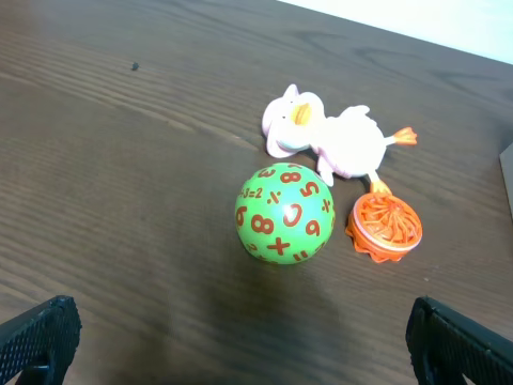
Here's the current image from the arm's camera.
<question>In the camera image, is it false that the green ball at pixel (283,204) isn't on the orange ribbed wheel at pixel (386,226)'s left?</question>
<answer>Yes</answer>
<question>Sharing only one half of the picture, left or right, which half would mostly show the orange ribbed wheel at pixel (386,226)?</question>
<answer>Right</answer>
